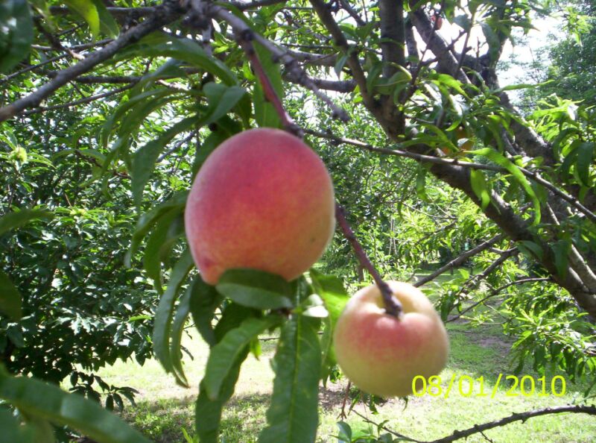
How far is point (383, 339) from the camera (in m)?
0.22
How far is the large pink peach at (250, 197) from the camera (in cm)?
19.4
